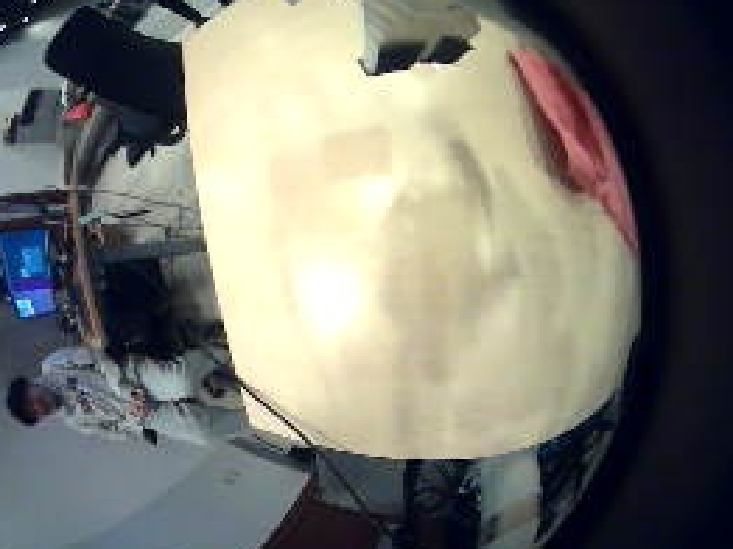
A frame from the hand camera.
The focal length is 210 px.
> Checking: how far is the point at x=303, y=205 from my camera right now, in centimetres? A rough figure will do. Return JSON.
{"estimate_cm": 20}
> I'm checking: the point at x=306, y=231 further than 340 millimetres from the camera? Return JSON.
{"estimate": false}
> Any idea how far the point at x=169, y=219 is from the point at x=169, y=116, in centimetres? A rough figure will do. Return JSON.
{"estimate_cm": 112}
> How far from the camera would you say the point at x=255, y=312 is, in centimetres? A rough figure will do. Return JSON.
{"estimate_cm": 23}
